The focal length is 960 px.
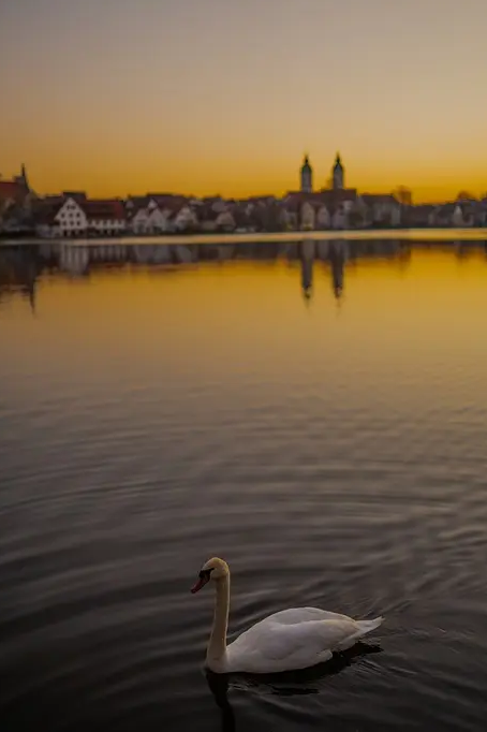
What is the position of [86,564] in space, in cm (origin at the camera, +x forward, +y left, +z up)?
(1007, 164, -206)

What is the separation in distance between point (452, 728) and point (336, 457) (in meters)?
6.73

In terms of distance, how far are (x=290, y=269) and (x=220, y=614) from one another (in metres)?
48.9

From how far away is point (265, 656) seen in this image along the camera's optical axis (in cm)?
777

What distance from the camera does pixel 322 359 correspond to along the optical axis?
22335 millimetres

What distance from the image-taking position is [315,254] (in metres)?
77.2

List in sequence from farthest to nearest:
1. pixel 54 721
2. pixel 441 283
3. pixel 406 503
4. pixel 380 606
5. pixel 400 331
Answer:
pixel 441 283 > pixel 400 331 > pixel 406 503 > pixel 380 606 > pixel 54 721

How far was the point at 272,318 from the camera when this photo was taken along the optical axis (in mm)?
30598

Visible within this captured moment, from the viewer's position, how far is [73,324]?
3006 cm

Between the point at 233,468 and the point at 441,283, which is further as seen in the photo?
the point at 441,283

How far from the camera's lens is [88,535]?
1086cm

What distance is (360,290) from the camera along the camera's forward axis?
132 ft

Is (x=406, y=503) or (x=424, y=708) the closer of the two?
(x=424, y=708)

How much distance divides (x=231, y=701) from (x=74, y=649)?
158 cm

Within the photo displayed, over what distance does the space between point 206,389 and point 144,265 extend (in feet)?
149

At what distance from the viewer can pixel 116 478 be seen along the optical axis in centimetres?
1296

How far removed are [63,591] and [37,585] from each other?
33 cm

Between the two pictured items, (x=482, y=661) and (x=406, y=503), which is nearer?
(x=482, y=661)

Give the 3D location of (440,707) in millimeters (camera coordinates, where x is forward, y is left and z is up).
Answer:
(7250, -1480, -2569)

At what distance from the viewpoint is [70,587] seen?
31.2ft

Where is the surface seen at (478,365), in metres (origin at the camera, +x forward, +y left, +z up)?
(21.10, -5.16, 0.01)

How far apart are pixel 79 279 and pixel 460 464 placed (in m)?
39.3

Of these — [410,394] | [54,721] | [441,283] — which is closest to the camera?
[54,721]
